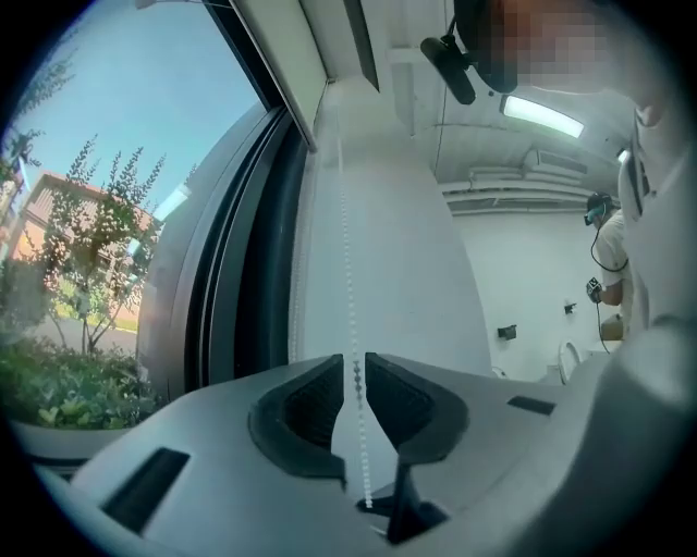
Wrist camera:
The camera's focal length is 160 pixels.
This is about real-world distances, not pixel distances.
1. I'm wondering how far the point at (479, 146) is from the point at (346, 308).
215.0 cm.
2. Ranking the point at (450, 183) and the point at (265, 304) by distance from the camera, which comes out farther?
The point at (450, 183).
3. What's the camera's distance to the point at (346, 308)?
18.4 cm.
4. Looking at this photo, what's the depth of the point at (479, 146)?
115.2 cm.
